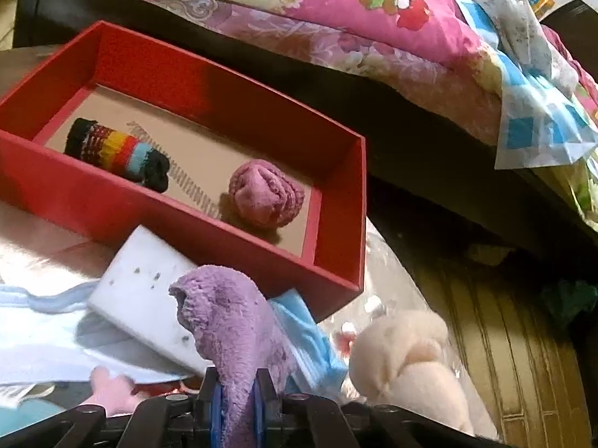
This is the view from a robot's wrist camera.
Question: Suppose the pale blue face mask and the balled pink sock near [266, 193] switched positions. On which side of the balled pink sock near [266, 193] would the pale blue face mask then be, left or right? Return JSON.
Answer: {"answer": "right"}

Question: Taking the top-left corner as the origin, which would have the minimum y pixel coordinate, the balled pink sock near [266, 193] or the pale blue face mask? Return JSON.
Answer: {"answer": "the balled pink sock"}

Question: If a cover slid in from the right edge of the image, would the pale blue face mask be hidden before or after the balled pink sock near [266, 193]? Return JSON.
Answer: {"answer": "after"}

